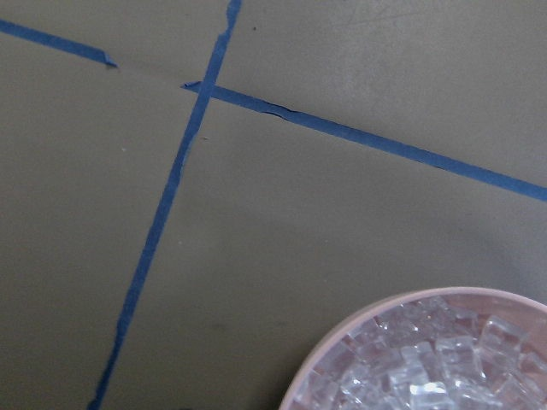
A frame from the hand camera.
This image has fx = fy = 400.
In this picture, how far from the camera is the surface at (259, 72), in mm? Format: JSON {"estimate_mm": 310}
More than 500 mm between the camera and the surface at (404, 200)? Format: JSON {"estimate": false}
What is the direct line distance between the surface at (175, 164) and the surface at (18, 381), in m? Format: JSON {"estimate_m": 0.205}
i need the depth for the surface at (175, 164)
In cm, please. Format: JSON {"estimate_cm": 30.7}
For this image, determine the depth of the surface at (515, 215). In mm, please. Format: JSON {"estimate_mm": 302}
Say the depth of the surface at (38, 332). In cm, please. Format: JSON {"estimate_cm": 30.2}
